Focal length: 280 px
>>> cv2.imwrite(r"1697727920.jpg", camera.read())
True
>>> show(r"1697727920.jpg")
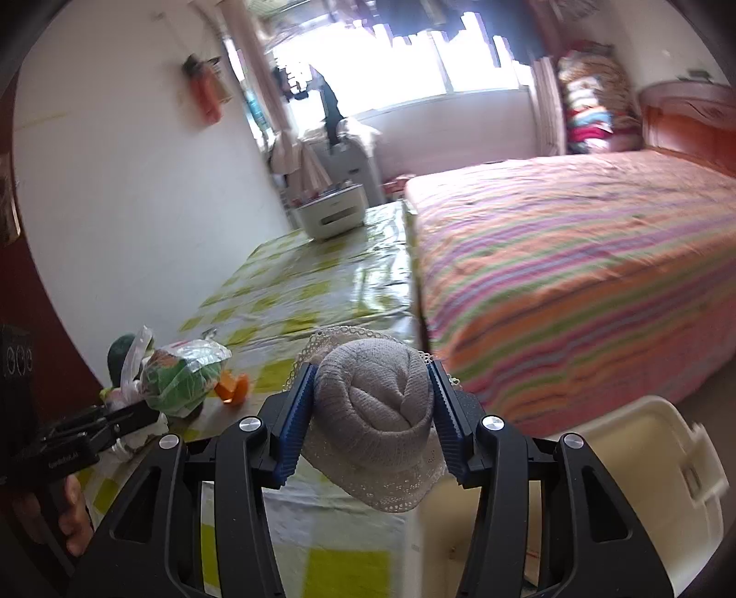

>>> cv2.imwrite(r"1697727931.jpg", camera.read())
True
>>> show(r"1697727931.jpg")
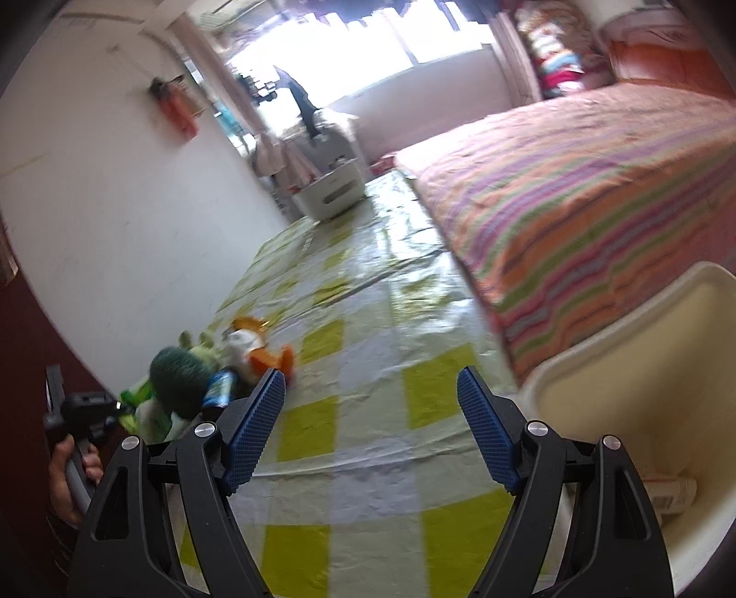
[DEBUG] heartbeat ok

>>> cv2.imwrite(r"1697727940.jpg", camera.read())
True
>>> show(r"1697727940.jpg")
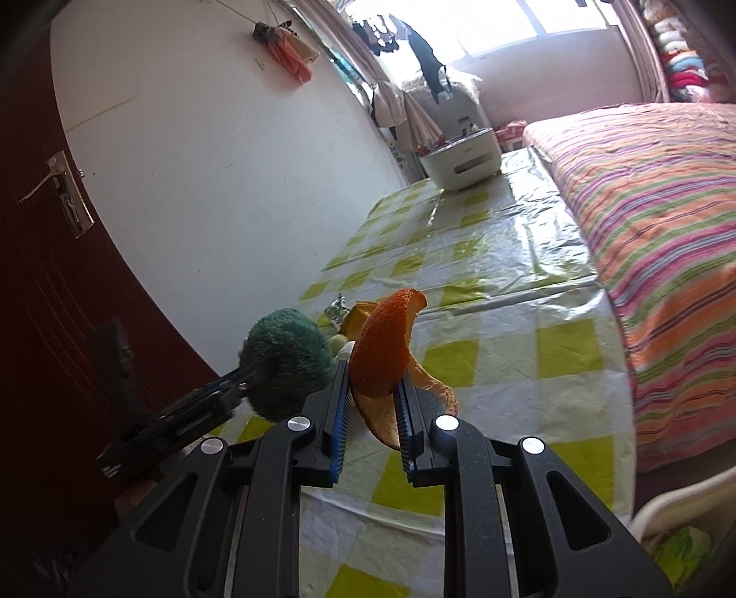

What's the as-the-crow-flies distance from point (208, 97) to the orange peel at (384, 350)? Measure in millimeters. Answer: They're about 1019 mm apart.
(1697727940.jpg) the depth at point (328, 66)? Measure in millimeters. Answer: Point (328, 66) sits about 1171 mm away.
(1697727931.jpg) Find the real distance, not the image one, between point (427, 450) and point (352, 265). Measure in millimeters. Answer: I get 317 mm.
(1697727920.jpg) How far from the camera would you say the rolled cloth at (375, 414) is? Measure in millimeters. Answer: I'd estimate 89 mm.
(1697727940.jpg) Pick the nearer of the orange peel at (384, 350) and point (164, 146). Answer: The orange peel at (384, 350) is closer to the camera.
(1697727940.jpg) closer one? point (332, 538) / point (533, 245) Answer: It's point (332, 538).
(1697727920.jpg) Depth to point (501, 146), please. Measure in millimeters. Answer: I'd say 2200 mm.
